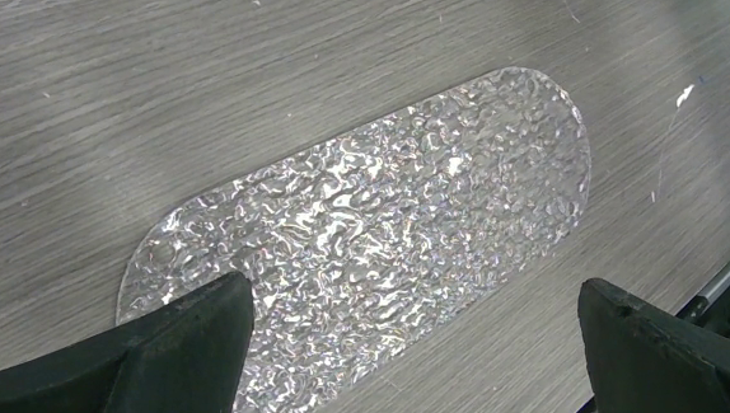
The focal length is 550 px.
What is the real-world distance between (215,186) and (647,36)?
330 mm

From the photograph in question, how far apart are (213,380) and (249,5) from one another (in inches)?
7.49

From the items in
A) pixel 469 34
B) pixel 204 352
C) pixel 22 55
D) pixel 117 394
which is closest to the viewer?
pixel 117 394

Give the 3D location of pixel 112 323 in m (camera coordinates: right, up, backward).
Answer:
(-0.102, -0.048, -0.235)

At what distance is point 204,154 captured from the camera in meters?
0.252

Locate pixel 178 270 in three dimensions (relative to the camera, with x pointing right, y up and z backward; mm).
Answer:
(-79, -28, -245)

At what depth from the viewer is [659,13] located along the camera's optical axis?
397mm

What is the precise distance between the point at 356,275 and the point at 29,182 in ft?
0.472

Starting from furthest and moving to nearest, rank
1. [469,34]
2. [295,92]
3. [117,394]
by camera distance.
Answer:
[469,34] > [295,92] > [117,394]

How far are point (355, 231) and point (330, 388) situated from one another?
0.079 meters

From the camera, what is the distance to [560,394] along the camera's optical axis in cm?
34.7

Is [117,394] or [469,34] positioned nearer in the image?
[117,394]

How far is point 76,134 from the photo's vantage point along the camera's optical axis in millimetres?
230

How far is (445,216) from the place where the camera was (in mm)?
307

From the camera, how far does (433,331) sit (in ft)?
0.998

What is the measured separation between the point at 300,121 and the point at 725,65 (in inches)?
15.05

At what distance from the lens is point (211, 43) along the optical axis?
0.831 ft

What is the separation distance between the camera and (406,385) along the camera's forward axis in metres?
0.296

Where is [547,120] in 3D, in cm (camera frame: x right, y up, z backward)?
(11.7, 5.5, -34.2)

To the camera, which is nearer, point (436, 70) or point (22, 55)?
point (22, 55)

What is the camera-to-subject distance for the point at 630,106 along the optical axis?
1.247ft

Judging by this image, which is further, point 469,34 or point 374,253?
point 469,34

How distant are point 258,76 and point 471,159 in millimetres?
127
